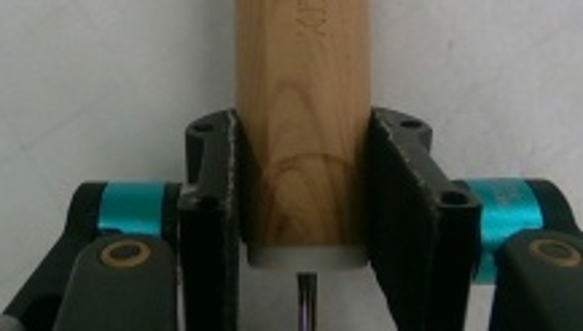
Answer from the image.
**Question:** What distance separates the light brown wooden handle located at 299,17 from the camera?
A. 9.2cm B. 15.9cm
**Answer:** A

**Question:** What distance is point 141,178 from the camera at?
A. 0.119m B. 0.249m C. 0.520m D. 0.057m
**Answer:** A

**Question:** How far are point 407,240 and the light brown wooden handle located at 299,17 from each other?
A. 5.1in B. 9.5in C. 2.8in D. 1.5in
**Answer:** D

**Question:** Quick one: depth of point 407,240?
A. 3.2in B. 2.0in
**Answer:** A

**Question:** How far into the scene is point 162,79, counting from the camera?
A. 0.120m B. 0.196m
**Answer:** A

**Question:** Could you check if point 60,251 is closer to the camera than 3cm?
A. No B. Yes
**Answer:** A

